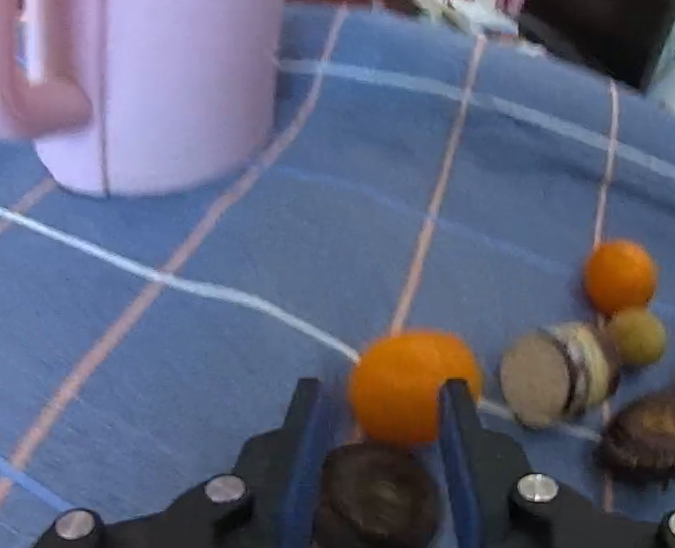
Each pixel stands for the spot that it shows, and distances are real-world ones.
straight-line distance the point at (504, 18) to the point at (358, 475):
86.2 inches
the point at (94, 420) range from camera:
5.3 inches
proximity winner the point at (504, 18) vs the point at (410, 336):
the point at (410, 336)
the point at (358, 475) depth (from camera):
4.9 inches
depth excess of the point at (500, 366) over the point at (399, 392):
1.4 inches
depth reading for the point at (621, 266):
7.8 inches
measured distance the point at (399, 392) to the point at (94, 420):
3.6 inches
